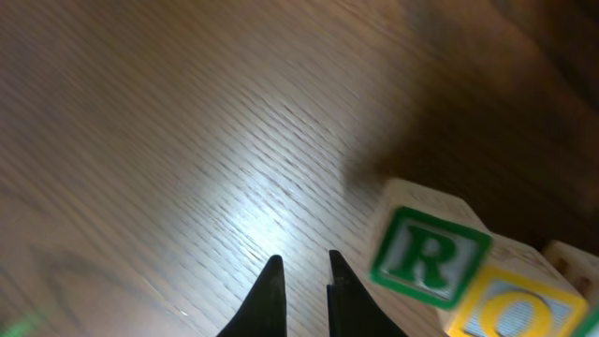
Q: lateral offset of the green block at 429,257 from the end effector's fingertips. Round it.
The arm's lateral step to align the jaws with the green block at 429,257 is 4 centimetres to the right.
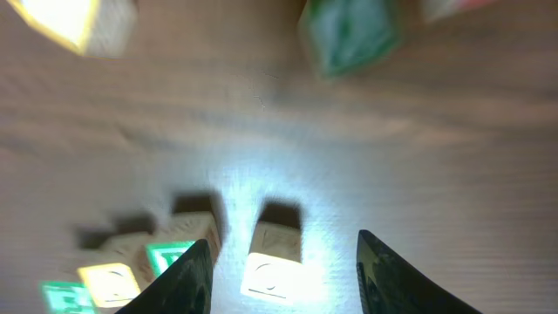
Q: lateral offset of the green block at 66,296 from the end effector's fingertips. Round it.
The arm's lateral step to align the jaws with the green block at 66,296 is 13 centimetres to the left.
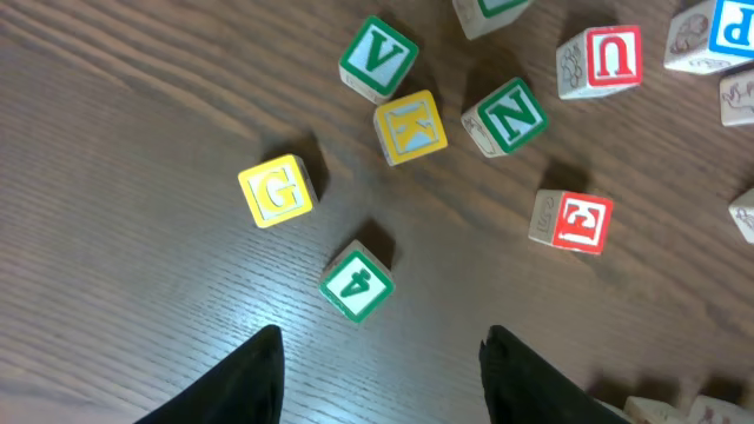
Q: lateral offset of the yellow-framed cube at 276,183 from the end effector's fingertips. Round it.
The arm's lateral step to align the jaws with the yellow-framed cube at 276,183 is 5 centimetres to the left.
